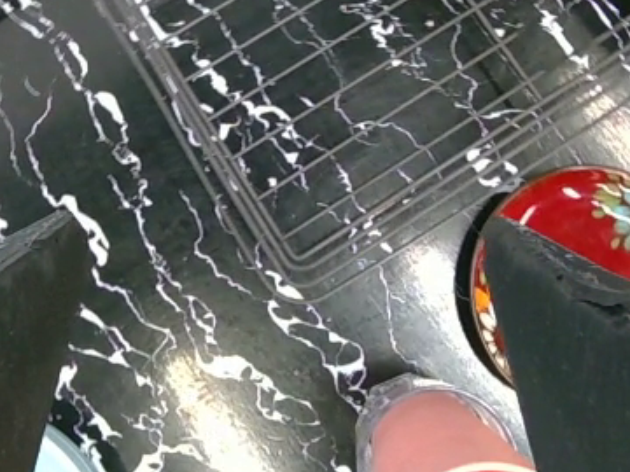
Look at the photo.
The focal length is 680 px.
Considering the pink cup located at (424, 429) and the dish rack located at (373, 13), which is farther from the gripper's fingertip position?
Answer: The dish rack.
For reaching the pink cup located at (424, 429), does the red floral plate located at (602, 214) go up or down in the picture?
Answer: Down.
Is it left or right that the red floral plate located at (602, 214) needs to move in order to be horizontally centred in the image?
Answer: Left.
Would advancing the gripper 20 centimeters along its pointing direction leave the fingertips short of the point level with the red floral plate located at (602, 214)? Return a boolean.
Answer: False
